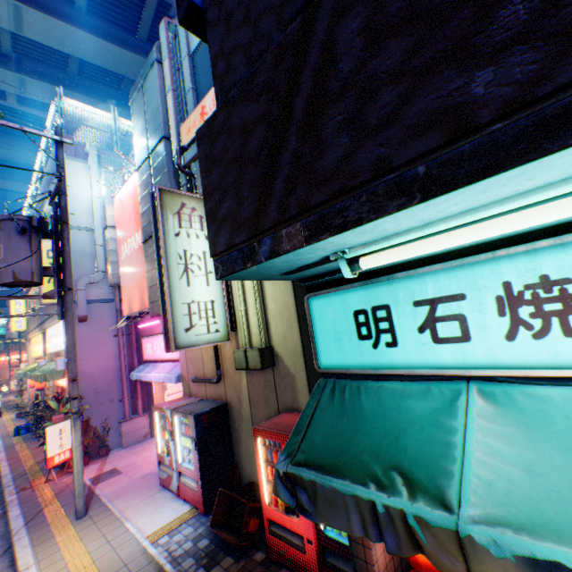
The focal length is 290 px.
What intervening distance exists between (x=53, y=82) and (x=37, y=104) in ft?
17.1

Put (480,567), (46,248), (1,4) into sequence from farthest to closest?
(1,4)
(46,248)
(480,567)

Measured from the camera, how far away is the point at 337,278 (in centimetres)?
263

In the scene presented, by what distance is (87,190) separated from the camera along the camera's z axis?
1199 cm

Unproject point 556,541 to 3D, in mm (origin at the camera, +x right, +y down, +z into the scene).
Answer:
(1114, 1052, 1179)

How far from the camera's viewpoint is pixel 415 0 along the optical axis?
3.77ft

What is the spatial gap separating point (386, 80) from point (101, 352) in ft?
43.0

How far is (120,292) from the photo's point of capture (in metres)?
11.8

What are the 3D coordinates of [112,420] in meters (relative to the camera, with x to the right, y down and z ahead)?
(-6.73, 5.21, 11.07)

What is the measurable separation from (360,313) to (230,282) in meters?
4.85

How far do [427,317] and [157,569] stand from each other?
622 cm

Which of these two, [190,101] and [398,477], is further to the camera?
[190,101]

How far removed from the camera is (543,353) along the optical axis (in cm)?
166

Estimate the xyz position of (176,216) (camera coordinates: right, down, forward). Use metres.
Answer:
(-2.33, -1.47, 6.08)

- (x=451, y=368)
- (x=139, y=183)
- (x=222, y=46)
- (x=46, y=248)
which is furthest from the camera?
(x=46, y=248)

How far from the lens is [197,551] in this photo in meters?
5.13

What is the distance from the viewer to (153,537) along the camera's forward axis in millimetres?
5668

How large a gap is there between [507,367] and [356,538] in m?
2.20

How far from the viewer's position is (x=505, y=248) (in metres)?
1.83

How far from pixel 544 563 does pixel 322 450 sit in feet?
4.29

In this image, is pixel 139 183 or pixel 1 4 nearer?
pixel 139 183

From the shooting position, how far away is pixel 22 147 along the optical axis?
28.5 meters
